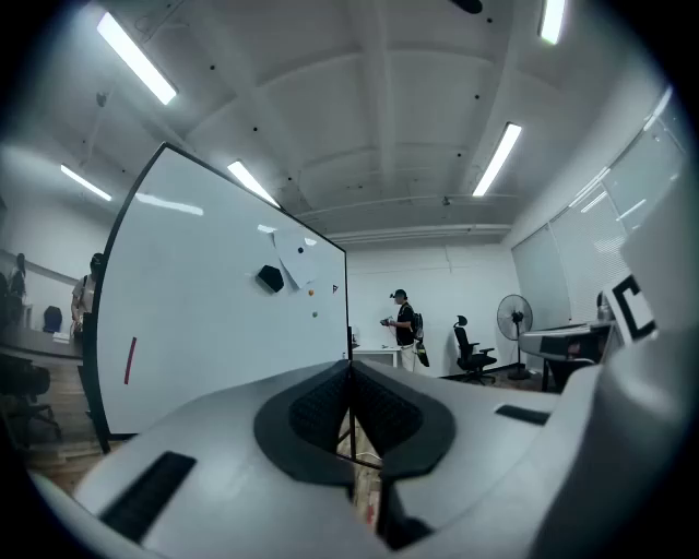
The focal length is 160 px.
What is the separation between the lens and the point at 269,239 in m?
0.68

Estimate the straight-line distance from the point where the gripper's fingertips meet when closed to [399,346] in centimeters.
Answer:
286.3

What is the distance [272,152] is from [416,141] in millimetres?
2384

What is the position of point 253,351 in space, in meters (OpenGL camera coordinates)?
(-0.352, -0.268, -0.535)

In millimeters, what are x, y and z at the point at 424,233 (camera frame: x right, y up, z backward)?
(1438, 878, -2923)

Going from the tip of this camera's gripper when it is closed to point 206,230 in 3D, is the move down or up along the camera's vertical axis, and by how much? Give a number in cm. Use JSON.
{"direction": "up", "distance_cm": 21.7}

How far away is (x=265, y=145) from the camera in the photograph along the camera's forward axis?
6.716 ft

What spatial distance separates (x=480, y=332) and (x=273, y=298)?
3620 mm

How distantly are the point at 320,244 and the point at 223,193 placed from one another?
0.62 m

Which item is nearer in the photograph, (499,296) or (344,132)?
(344,132)

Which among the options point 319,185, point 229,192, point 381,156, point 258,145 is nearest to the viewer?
point 229,192

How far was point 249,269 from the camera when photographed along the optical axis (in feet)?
1.91

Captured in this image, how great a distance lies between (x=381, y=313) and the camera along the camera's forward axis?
3.16 m

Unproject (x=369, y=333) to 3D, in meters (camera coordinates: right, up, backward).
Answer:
(0.405, -1.065, -3.103)

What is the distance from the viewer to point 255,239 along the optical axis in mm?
619

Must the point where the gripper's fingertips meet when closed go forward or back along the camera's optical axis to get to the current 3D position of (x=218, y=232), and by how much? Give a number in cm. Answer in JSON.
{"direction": "forward", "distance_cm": 37.5}

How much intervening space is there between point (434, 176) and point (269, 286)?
12.029 feet

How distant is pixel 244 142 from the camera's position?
1.89 metres

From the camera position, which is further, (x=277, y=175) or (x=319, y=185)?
(x=319, y=185)

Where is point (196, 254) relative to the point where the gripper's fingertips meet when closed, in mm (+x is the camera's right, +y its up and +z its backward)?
(-492, 130, -299)

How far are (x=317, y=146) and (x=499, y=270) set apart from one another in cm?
429.7

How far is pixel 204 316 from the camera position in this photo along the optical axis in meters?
0.41

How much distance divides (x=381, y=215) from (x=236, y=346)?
367.7 cm

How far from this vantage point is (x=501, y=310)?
257.1cm

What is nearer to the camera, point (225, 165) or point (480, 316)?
point (225, 165)

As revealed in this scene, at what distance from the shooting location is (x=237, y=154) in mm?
2048

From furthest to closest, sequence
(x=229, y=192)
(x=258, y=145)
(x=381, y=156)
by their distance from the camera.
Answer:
(x=381, y=156) → (x=258, y=145) → (x=229, y=192)
